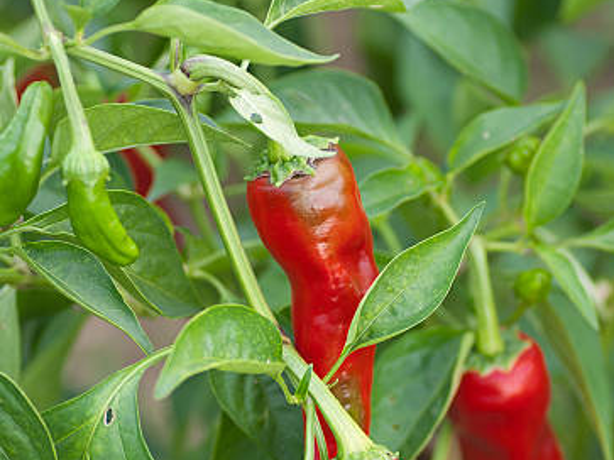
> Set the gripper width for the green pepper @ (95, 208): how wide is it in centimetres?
1.4
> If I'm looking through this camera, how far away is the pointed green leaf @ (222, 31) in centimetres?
53.6
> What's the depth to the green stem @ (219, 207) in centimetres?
59.4
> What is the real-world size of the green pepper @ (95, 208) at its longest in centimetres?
3.9
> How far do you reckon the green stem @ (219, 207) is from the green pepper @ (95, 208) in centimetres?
4.7
